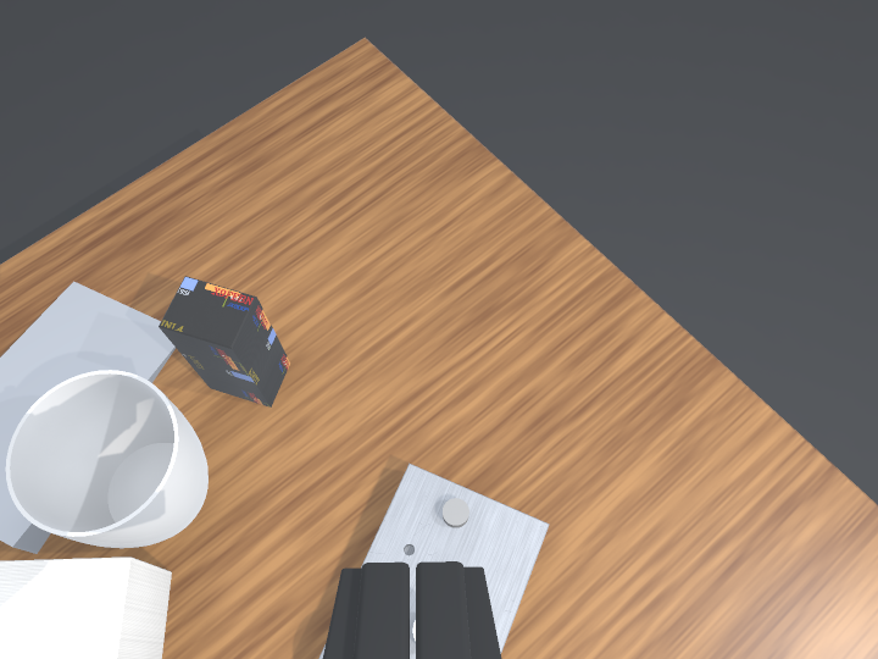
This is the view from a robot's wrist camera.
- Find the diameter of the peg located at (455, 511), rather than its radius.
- about 0.6 inches
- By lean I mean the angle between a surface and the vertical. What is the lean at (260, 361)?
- about 0 deg
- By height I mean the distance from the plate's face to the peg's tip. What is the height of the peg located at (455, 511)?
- about 0.3 inches
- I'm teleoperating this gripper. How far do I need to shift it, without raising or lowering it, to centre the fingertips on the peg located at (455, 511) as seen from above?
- about 2.6 inches
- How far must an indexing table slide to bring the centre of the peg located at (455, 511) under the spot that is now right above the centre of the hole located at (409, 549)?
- about 1.2 inches
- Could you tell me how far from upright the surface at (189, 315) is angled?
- about 90 deg
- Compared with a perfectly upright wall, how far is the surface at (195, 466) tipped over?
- about 4 deg
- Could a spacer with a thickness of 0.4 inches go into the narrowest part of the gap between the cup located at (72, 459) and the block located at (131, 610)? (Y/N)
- N
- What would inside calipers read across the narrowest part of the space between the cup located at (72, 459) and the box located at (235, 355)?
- about 1.0 inches
